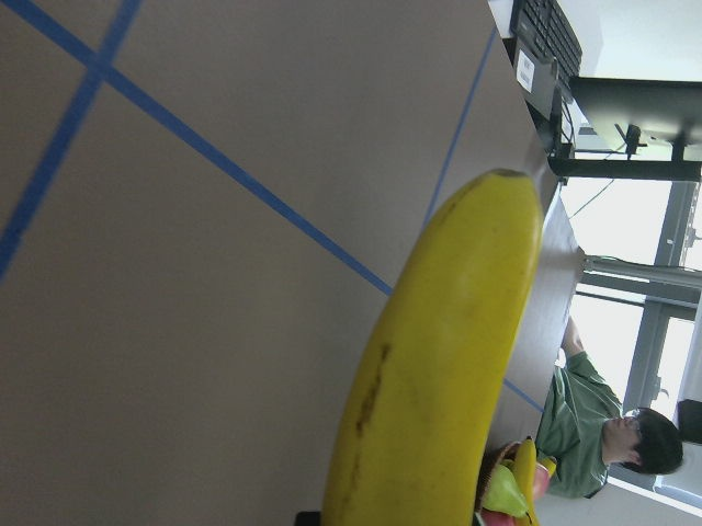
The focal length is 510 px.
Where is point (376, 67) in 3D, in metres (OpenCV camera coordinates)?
(0.025, -0.191, 0.491)

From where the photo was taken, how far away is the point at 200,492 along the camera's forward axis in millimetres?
401

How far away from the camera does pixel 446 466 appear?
5.16 inches

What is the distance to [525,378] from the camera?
105.0 centimetres

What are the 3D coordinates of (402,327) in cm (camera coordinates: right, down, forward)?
(1.4, 1.7, 14.0)

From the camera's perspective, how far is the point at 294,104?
41.5cm

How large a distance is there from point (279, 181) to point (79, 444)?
0.233m

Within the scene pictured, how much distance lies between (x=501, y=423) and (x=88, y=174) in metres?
0.892

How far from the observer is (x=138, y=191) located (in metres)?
0.321

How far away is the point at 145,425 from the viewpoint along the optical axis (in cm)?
35.2

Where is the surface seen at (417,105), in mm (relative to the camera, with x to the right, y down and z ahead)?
(73, -175, 558)

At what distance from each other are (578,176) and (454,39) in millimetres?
641

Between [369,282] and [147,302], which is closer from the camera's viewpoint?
[147,302]

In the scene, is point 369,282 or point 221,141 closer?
point 221,141

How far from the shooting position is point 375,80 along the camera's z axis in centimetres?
49.3

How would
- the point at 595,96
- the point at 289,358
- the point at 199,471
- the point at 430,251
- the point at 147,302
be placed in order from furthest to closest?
the point at 595,96 > the point at 289,358 > the point at 199,471 > the point at 147,302 > the point at 430,251

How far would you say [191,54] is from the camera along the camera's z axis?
33.3cm

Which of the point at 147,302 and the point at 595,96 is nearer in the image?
the point at 147,302

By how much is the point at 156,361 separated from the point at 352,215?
9.14 inches

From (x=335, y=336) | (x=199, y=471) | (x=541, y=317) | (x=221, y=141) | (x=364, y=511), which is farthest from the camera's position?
(x=541, y=317)

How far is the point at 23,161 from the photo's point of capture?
267mm

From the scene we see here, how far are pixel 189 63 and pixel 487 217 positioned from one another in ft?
0.849

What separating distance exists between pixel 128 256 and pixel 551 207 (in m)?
0.865
